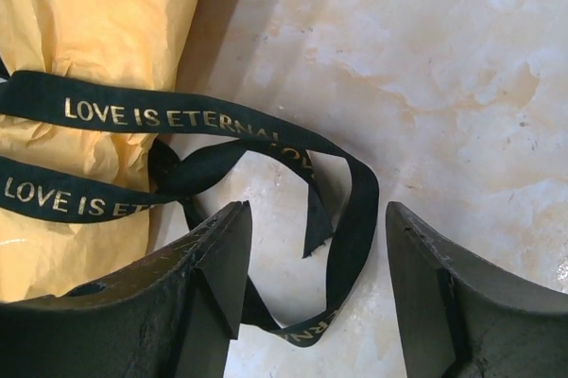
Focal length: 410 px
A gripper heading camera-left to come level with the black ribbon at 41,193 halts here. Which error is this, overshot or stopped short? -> stopped short
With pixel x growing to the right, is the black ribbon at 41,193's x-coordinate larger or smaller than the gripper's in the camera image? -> smaller
